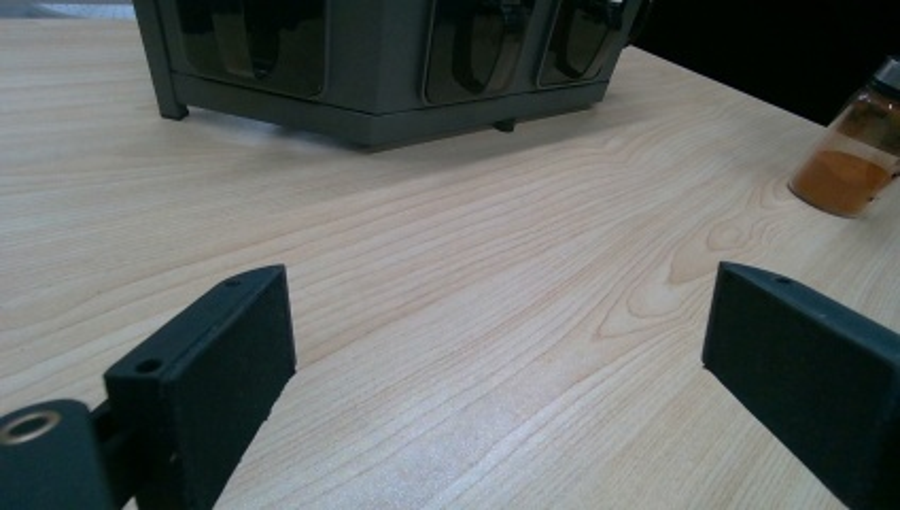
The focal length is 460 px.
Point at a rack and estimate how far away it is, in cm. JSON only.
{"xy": [372, 64], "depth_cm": 25.8}
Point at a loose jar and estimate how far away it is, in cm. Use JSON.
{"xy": [856, 149], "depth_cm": 32.6}
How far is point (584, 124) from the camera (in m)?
0.412
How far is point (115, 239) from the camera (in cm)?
20.4
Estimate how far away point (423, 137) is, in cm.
33.6
